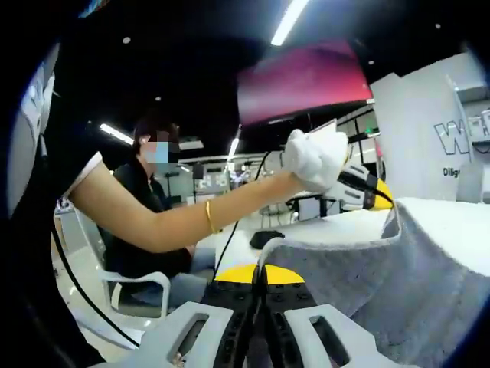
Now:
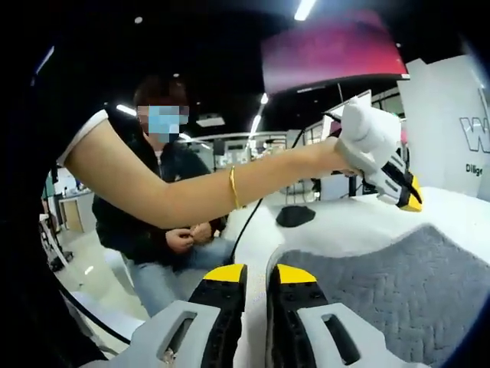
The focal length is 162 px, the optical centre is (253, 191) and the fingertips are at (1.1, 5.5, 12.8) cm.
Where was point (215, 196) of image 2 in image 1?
[195, 223]
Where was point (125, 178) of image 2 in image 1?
[122, 211]
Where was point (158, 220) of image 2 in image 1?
[149, 246]
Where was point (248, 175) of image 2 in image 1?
[221, 205]
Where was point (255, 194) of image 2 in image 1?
[228, 221]
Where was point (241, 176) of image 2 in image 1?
[215, 206]
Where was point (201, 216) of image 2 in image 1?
[185, 241]
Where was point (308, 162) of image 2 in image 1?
[271, 190]
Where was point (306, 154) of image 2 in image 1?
[267, 183]
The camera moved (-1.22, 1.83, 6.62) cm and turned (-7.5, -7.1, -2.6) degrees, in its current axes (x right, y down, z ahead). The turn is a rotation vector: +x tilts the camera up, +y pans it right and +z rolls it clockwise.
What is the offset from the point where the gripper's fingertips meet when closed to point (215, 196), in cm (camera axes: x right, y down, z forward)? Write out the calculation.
In image 1: (195, 223)
Lens distortion: small
Without the rotation = (195, 223) rotated by (7.5, 7.1, 2.6) degrees = (217, 199)
Parallax in y = 199 - 196 = 3 px, too small to triangulate
Estimated depth ≈ 22.3 cm
Right of the camera = (x - centre x) * depth / focal length = (215 - 253) * 22.3 / 162 = -5.2 cm
Down from the camera = (y - centre y) * depth / focal length = (196 - 191) * 22.3 / 162 = 0.7 cm
Offset = (right, down, depth) - fingertips = (-5.2, 0.7, 22.3) - (1.1, 5.5, 12.8) = (-6.3, -4.8, 9.5) cm
Would the fingertips close on that exact spot? no
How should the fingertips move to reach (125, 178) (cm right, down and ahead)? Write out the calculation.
In image 1: (122, 211)
Lens distortion: too large to triangulate
Estimated depth ≈ 18.6 cm
Right of the camera ≈ -19.0 cm
Down from the camera ≈ -1.9 cm
Offset = (right, down, depth) - fingertips = (-19.0, -1.9, 18.6) - (1.1, 5.5, 12.8) = (-20.1, -7.4, 5.8) cm
Would the fingertips close on that exact spot? no
